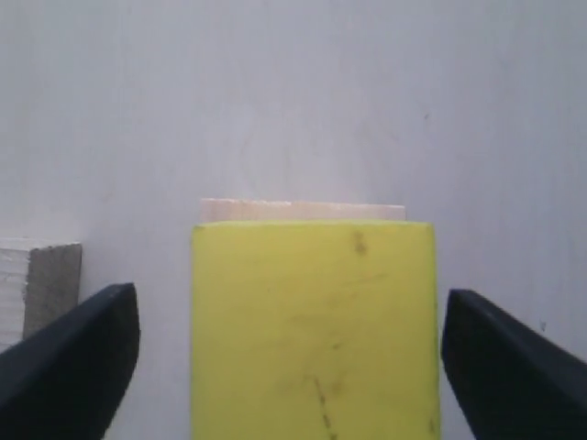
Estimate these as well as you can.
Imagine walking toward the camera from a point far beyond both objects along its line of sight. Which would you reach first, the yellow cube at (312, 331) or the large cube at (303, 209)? the large cube
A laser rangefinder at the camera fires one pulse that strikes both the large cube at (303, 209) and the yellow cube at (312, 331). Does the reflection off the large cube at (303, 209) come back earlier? no
